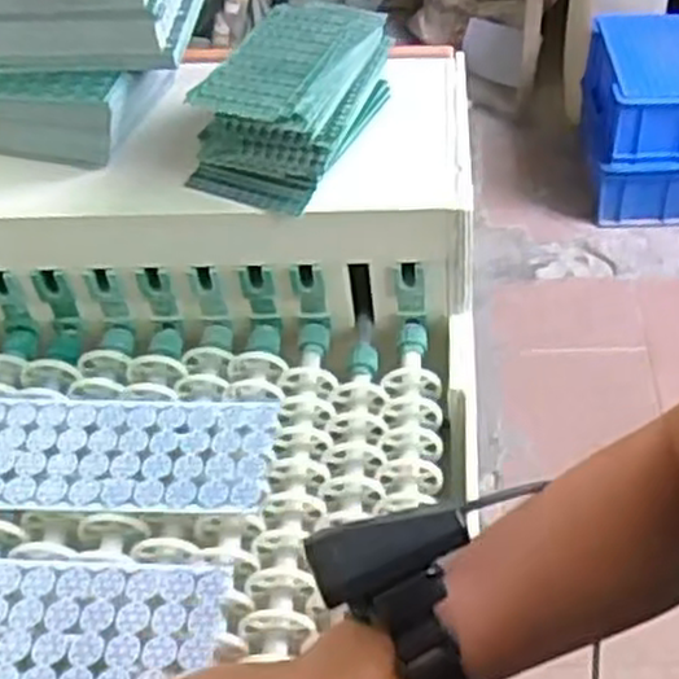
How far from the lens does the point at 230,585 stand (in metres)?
0.567

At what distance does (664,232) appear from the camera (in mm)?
2061

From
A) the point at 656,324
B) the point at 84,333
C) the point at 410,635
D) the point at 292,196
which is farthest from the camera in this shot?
the point at 656,324

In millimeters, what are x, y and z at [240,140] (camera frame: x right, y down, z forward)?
(-64, -131, 624)

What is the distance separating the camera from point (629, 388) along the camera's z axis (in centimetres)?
183.7

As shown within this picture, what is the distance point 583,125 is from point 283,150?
160.4 cm

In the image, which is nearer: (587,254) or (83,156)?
(83,156)

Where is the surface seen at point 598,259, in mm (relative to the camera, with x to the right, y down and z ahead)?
(573, -176, 2046)

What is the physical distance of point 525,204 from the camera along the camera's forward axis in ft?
7.196

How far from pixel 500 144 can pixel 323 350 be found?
1.748m

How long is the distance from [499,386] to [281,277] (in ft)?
3.975

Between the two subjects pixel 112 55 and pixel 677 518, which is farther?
pixel 112 55

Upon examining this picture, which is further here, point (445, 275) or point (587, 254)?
point (587, 254)

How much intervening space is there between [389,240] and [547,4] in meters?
1.990

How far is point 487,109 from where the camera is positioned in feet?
7.828

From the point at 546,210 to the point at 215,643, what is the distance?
70.30 inches

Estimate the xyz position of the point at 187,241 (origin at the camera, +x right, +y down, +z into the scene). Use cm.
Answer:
(-10.2, -6.8, 66.0)

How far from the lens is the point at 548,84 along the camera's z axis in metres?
2.436

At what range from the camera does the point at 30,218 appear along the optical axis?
25.82 inches

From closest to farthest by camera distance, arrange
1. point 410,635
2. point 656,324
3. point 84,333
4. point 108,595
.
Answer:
point 410,635 → point 108,595 → point 84,333 → point 656,324

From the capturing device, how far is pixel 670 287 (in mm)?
1956

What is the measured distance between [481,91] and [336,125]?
1.892 metres

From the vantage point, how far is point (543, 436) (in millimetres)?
1788
